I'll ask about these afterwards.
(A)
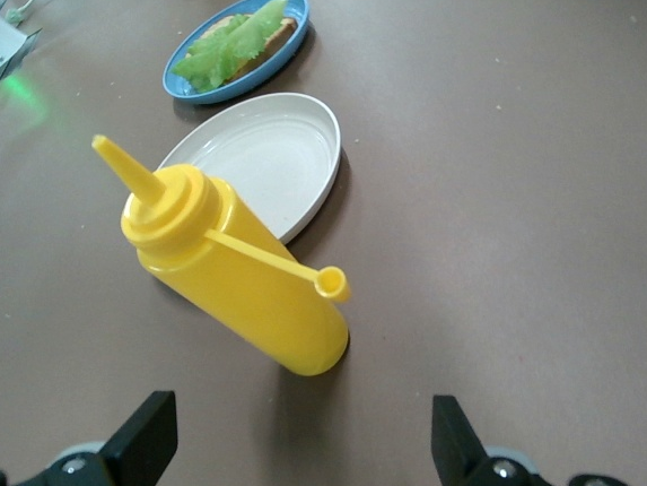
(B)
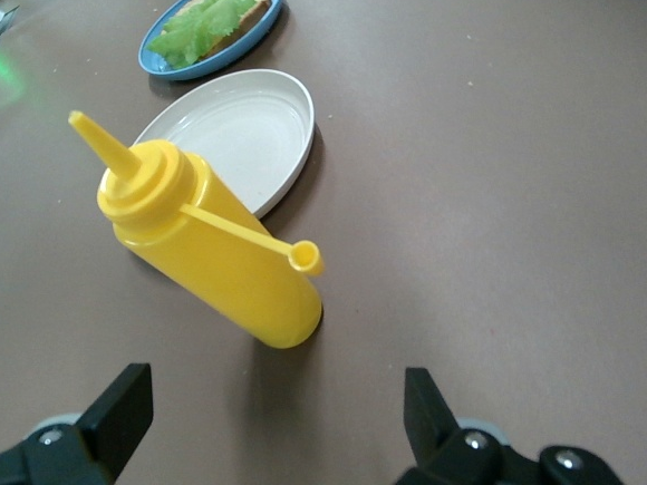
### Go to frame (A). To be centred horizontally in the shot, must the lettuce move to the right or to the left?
right

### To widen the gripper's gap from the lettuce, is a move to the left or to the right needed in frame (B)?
right

